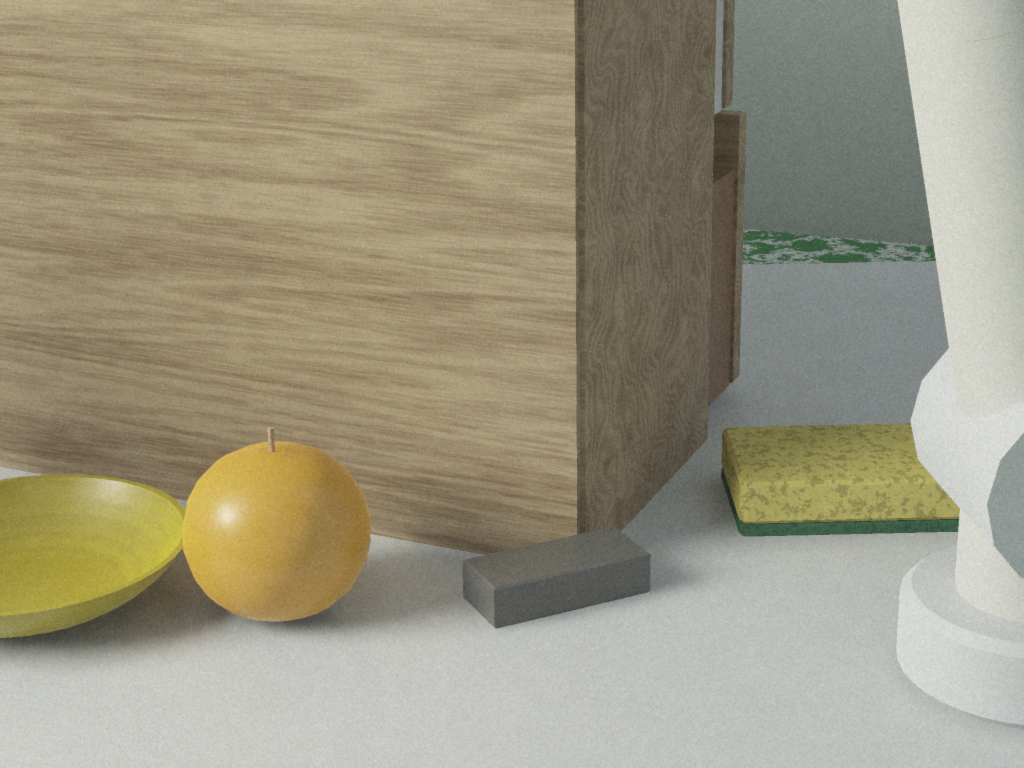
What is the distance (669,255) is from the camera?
864 millimetres

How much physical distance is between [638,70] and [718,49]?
5.54 inches

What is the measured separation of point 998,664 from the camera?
0.675 m

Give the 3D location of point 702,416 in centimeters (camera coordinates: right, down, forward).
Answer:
(9.7, 1.7, 94.4)

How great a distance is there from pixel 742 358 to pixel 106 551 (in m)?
0.408

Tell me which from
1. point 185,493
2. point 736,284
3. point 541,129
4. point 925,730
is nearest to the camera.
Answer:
point 925,730

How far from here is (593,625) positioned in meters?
0.766

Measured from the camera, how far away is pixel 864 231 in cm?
384.2

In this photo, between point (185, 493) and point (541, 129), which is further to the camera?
point (185, 493)

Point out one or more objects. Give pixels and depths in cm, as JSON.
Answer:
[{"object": "sponge", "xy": [831, 481], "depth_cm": 83.6}]

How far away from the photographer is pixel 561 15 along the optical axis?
2.402 feet

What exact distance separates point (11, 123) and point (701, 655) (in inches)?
15.89

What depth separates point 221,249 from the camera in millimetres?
837

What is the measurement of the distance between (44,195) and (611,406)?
11.22 inches

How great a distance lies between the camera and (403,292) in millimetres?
804

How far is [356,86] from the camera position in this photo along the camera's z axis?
30.75 inches

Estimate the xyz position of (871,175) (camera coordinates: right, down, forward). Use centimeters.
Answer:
(73.6, -42.7, 379.8)

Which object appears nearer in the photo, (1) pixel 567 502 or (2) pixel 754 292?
(1) pixel 567 502
